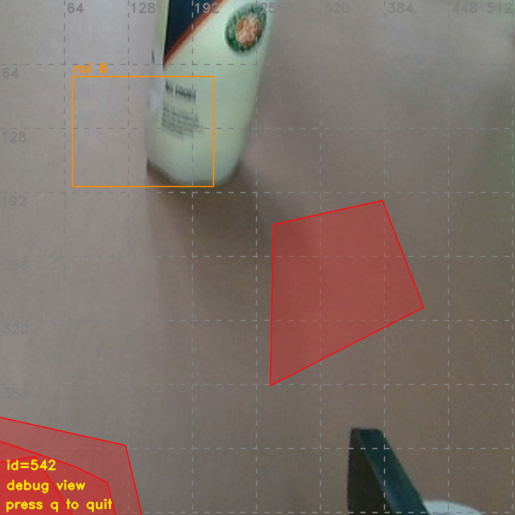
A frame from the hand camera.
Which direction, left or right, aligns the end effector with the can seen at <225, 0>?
right
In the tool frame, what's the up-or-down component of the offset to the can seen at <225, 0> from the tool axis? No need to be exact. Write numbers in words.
up by seven inches
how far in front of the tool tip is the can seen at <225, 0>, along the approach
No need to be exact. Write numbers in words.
eight inches
